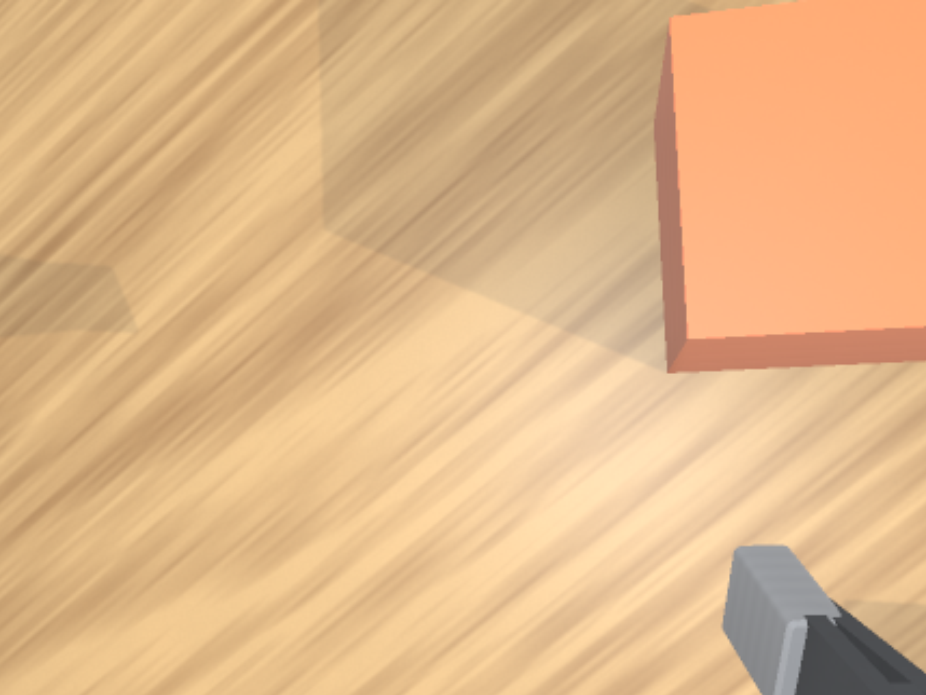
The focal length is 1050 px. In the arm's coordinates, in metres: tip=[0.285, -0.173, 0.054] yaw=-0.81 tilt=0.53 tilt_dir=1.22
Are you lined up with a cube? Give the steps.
Cube: pixel (849, 182)
Where the gripper would land: (449, 543)
Gap right in the picture ≈ 0.071 m
Gap up in the picture ≈ 0.058 m
Picture right, in the arm's axes = (cos(yaw), sin(yaw)) = (cos(-0.81), sin(-0.81)) = (0.689, -0.724)
Picture up, in the arm's axes = (-sin(yaw), cos(yaw)) = (0.724, 0.689)
Move = gap right × picture right + gap up × picture up = 0.071 × (0.689, -0.724) + 0.058 × (0.724, 0.689) = (0.091, -0.011) m
New position = tip + move = (0.285, -0.173) + (0.091, -0.011) = (0.376, -0.184) m
Distance to move = √(0.091² + (-0.011)²) = 0.092 m
Lined up (within 0.02 m)? 0.092 ≥ 0.02, so no
